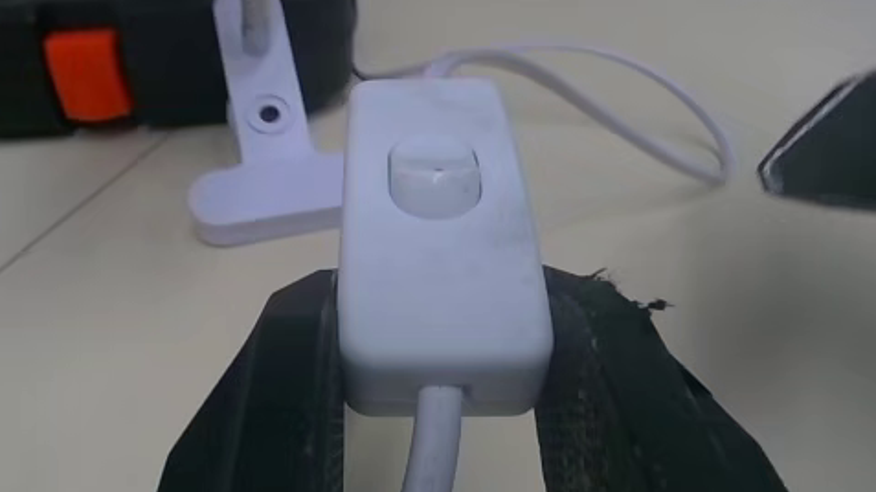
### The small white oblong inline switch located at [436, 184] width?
I'd say 0.5 in.

